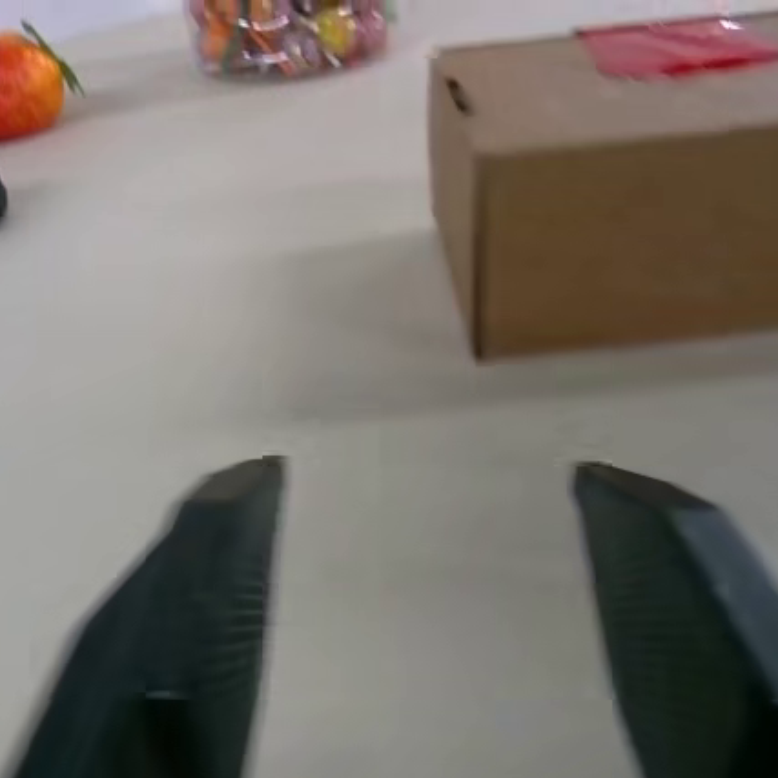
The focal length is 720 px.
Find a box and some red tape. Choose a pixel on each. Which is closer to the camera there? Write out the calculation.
Box: at (707, 203), depth ≈ 18.3 cm
Red tape: at (680, 48), depth ≈ 21.6 cm
Depths: 18.3 < 21.6
Closer to the camera: box
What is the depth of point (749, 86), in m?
0.189
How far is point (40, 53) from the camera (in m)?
0.425
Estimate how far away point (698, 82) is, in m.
0.196
